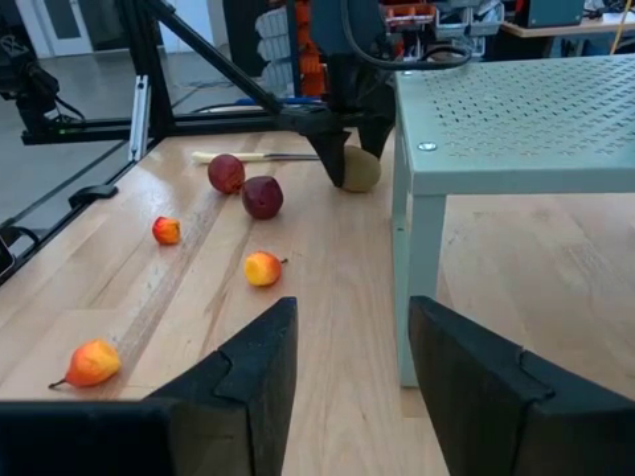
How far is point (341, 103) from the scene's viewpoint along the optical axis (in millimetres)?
461

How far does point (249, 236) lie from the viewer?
1.482ft

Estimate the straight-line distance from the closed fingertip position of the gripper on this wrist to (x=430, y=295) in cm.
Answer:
13.1

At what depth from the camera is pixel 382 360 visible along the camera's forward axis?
29.8 cm

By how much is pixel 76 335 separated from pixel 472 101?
34.2cm

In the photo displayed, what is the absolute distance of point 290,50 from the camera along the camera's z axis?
267.1 cm

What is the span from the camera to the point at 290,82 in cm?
277.7

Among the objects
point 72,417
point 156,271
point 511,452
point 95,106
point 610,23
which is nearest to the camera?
point 72,417

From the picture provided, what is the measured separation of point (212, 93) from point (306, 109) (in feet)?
10.707

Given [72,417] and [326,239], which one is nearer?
[72,417]

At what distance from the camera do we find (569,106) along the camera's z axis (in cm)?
25.3

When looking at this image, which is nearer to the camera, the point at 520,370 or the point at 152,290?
the point at 520,370

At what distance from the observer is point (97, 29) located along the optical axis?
4.712m

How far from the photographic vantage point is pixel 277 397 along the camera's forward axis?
77mm

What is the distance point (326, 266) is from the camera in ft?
1.306

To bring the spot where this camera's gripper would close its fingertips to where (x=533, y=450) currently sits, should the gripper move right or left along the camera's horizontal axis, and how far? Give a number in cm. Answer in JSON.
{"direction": "right", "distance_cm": 2.0}

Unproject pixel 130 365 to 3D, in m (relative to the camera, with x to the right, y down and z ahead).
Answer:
(-0.136, 0.093, 0.309)

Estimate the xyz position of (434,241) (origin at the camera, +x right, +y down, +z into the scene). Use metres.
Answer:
(0.058, 0.002, 0.213)

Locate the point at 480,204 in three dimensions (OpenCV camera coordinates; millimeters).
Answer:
(179, -37, 475)

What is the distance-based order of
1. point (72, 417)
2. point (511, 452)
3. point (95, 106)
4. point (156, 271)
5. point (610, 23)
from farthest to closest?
point (95, 106) → point (610, 23) → point (156, 271) → point (511, 452) → point (72, 417)

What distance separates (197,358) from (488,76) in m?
0.301

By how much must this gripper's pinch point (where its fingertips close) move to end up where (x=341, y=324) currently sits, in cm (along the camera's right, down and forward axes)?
(1.0, 4.7, 22.2)

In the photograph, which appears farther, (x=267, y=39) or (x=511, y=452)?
(x=267, y=39)

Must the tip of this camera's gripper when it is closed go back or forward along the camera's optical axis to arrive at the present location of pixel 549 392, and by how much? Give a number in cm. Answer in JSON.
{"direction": "back", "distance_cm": 4.8}

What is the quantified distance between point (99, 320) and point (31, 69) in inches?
23.40

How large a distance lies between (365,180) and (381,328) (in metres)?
0.235

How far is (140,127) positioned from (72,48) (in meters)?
5.208
